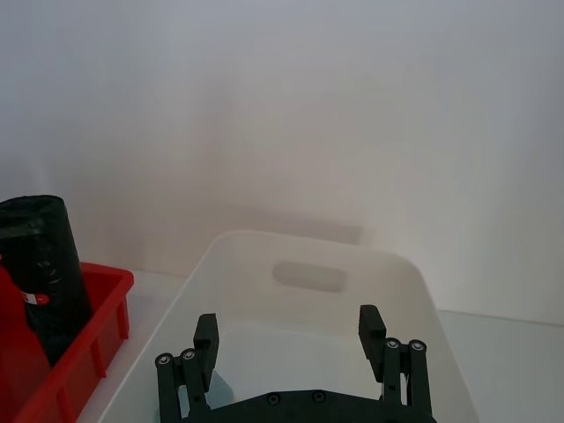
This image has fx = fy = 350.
Let me know the depth of the point at (255, 181). Tell me briefly.

Depth: 15.5 inches.

Checking: how far is the point at (105, 305) from my camera right now? Tell me briefly.

About 11.9 inches.

What is the distance between the point at (255, 181) and the point at (456, 397), measured point to point? Tell me briefly.

About 10.7 inches apart.

From where this photo was taken, how far away is the point at (546, 312)? Answer in a sentence.

The camera is 17.3 inches from the point at (546, 312).

Farther one, the point at (211, 208) or the point at (267, 115)? Answer in a sentence.

I'd go with the point at (211, 208).

Any idea how far the point at (546, 312) is from the point at (105, 305)? Tell me briefly.

Just about 20.2 inches.

Work out which of the point at (488, 135) and the point at (456, 397) is closer to the camera. Tell me briefly.

The point at (456, 397), by the look of it.

